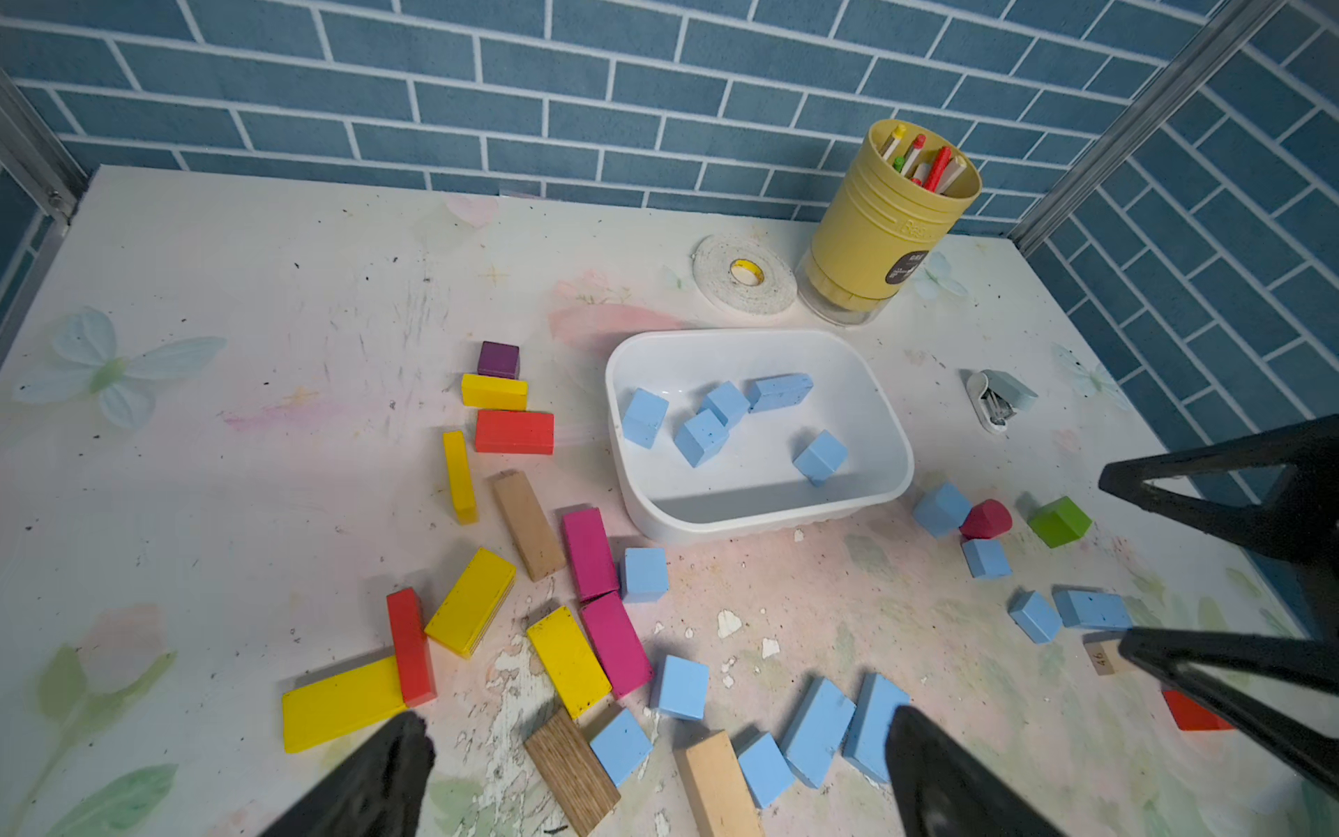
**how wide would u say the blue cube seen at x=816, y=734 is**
Approx. 1.4 inches.

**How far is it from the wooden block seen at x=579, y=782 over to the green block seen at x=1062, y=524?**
Approx. 18.6 inches.

